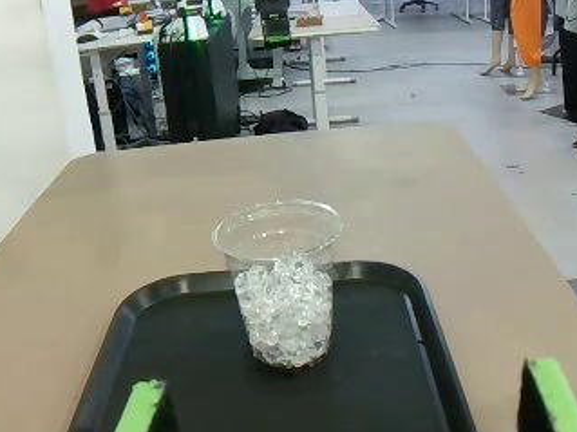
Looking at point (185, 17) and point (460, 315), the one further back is point (185, 17).
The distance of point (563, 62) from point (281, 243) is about 3.671 m.
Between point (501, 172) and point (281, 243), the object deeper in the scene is point (501, 172).
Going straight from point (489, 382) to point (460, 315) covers 0.084 m.
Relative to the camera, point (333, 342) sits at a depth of 0.485 m.
